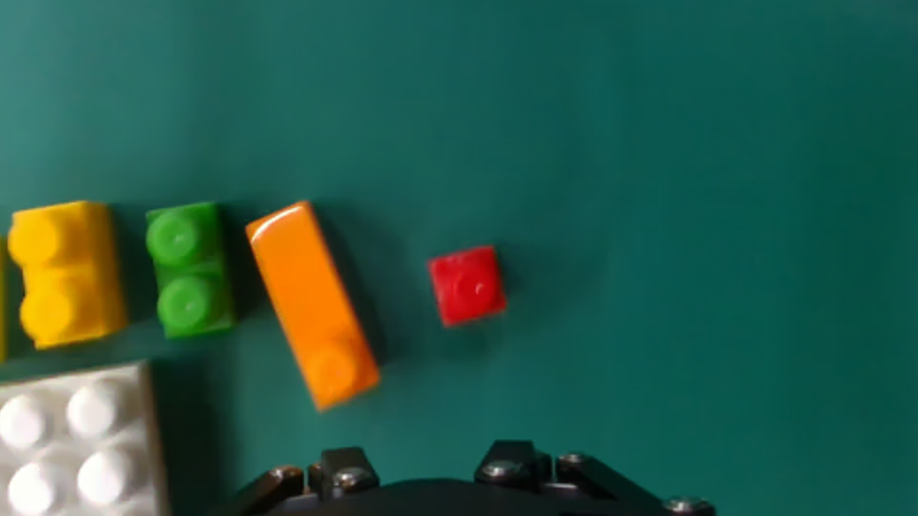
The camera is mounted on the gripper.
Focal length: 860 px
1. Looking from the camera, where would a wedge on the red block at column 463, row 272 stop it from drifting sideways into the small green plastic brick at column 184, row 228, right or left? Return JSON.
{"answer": "left"}
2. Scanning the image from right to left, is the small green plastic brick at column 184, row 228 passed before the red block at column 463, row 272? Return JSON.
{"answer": "no"}
